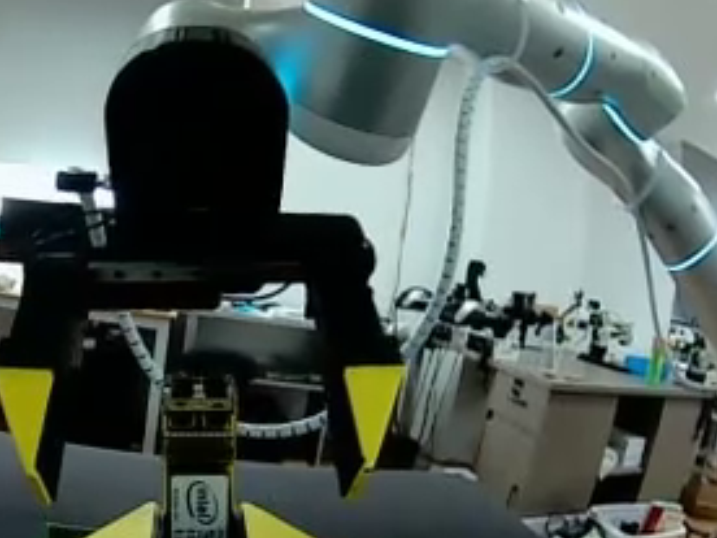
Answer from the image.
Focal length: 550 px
What's the front-to-back distance from the surface at (x=520, y=393) to the surface at (x=442, y=149), relative to the camera (meters)? No need to be exact. Answer: 1.3 metres
Q: distance between the surface at (x=297, y=409) and the surface at (x=520, y=393) (meters)? No need to be exact. Answer: 1.3 metres
Quick one: depth of the surface at (x=489, y=128) (meters)? No need to be exact. Answer: 3.3 metres
Give the depth of the surface at (x=297, y=409) relative to the camera. (Unit: meters) No need to be exact. Answer: 2.8 metres
For the surface at (x=396, y=224) and the surface at (x=494, y=331), whose distance to the camera is larger? Answer: the surface at (x=396, y=224)
Given 0.17 metres, is the surface at (x=468, y=16) nearer the camera than that? Answer: nope
Report the point-to-point distance between the surface at (x=494, y=331) and the surface at (x=442, y=149). (Unit: meters) No need to be exact. Answer: 1.4 metres
